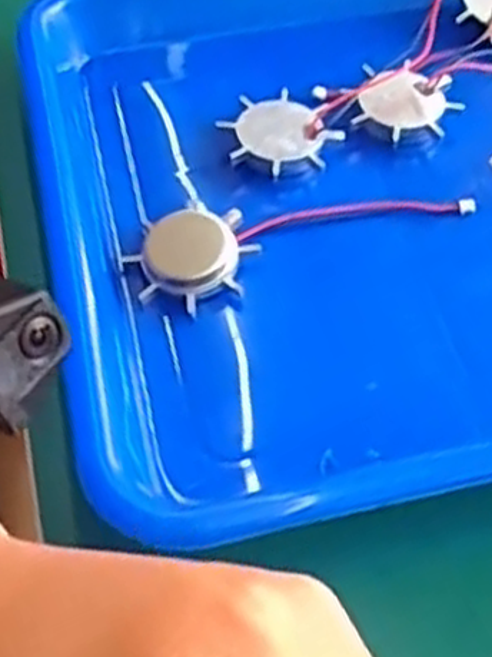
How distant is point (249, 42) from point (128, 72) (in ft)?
0.176

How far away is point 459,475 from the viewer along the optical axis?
278mm

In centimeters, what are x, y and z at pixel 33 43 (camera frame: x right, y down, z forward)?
(-8.5, -11.4, 40.4)

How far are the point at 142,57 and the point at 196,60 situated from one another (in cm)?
2.4

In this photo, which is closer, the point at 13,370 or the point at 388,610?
the point at 13,370

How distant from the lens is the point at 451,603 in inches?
10.82

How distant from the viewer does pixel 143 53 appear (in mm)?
420

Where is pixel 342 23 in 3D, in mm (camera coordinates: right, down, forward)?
(42, -131, 434)

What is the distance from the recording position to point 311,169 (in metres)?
0.377

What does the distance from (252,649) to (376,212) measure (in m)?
0.248

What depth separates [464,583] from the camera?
10.93 inches

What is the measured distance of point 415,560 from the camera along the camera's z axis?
0.907 feet

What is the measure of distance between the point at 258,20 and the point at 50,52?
88 mm

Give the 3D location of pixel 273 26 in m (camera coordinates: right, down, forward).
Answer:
(0.012, -0.129, 0.429)

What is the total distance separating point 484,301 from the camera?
367 mm

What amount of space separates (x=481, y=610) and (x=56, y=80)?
0.266m

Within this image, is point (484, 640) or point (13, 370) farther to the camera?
point (484, 640)

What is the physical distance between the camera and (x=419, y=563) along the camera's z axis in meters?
0.277

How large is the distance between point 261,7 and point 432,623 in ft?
0.862

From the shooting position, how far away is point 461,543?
11.07 inches
